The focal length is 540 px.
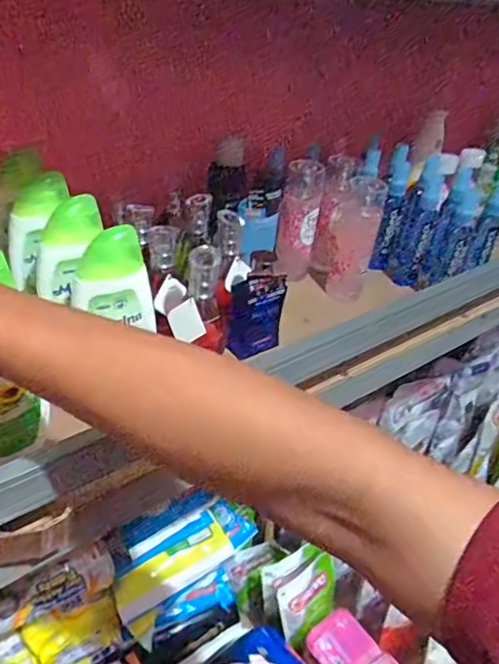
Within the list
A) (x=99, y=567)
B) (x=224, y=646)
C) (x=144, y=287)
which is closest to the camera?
(x=144, y=287)

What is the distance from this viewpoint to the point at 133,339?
0.272 m

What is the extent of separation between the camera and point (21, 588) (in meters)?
0.536

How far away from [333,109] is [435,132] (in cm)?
23.7

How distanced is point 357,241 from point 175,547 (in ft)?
1.361

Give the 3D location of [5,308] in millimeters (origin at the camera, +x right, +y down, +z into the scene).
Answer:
(-124, -12, 275)

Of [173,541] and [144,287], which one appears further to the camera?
[173,541]

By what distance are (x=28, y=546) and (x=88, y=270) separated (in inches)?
7.43

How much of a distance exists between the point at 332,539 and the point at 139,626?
0.484 metres

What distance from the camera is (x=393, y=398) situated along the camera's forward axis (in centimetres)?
93.9

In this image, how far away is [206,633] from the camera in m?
0.707

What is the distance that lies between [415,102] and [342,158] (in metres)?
0.133

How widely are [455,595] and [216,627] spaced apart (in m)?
0.572

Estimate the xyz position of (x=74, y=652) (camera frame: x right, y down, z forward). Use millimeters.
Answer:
(-190, 348, 598)

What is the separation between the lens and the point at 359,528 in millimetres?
251

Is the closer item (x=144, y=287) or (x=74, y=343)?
(x=74, y=343)

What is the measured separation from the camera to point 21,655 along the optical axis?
0.578 meters

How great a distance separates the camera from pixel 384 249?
74.3 centimetres

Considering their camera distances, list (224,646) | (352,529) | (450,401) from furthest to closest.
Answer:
(450,401), (224,646), (352,529)

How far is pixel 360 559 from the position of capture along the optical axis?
25.5 cm

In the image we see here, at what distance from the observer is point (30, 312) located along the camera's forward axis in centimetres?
27.8

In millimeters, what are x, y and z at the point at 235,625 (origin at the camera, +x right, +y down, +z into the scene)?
(-18, 386, 721)
